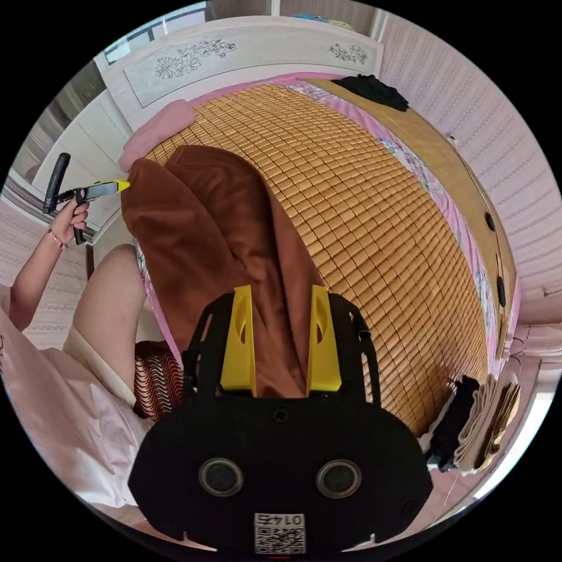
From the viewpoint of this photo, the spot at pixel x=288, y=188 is 0.32 m away.
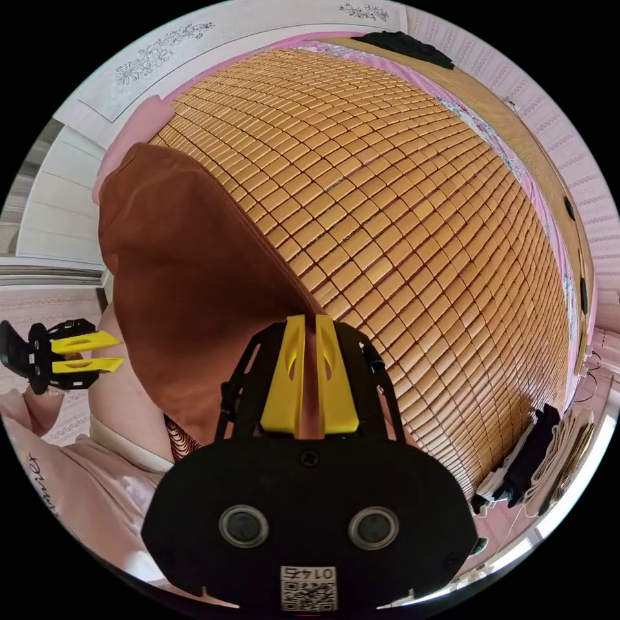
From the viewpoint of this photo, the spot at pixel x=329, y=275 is 0.19 m away.
